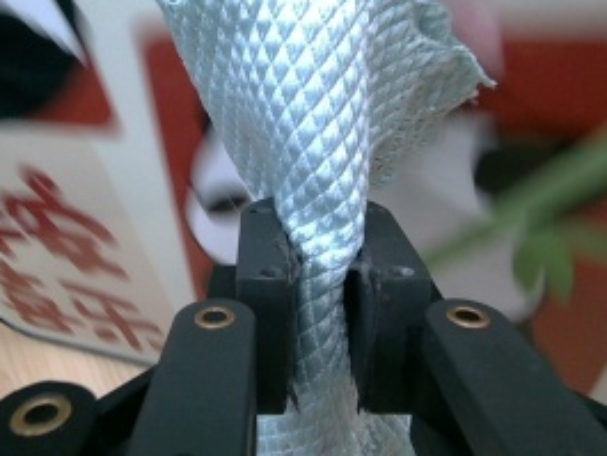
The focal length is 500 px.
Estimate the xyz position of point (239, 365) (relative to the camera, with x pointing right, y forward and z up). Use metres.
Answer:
(-0.008, 0.061, -0.017)

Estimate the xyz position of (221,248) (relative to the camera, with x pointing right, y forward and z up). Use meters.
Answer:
(-0.028, 0.168, -0.007)

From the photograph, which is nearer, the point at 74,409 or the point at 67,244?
the point at 74,409

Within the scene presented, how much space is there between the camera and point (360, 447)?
0.099 m

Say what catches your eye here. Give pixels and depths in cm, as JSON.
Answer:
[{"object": "bunched cloth", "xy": [314, 85], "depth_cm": 7.6}]

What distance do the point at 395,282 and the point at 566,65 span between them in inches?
2.33

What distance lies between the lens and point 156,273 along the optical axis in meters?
0.191

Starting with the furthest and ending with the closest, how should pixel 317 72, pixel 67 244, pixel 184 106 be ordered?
pixel 67 244, pixel 184 106, pixel 317 72

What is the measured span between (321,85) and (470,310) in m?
0.040

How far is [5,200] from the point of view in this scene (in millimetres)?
183

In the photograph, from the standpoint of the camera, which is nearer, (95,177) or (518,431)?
(518,431)

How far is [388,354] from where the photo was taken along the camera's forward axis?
3.10 inches

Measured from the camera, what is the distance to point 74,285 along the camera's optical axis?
8.49 inches

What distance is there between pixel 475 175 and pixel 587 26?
36mm

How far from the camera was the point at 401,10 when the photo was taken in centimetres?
7.6

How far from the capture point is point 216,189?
14.9 cm

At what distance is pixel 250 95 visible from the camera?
80 millimetres

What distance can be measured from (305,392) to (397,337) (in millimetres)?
21
